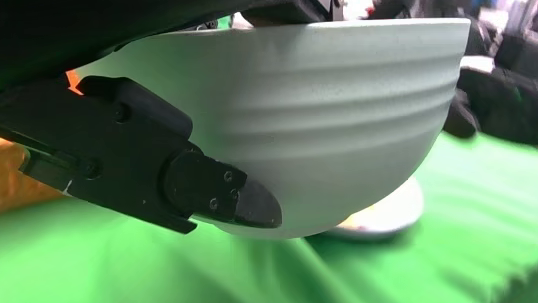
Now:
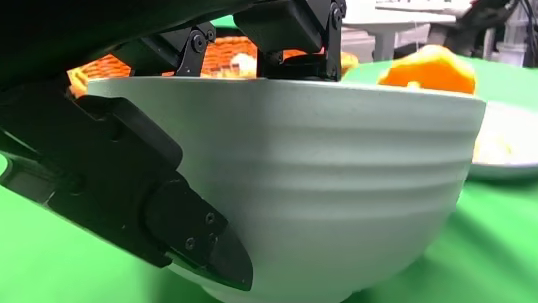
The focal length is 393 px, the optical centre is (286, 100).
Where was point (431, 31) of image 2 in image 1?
hidden
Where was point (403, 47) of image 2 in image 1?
hidden
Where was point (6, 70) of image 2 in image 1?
on the gripper
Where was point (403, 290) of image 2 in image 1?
out of view
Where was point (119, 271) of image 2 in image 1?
out of view
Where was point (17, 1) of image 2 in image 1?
on the gripper
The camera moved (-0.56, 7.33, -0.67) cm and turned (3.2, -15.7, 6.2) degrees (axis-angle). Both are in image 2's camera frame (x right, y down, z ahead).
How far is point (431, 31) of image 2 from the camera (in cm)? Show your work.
Match in image 1: hidden, so can't triangulate
Estimated depth ~ 201.3 cm
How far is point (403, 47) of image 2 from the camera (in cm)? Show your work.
Match in image 1: hidden, so can't triangulate
Estimated depth ~ 209.4 cm
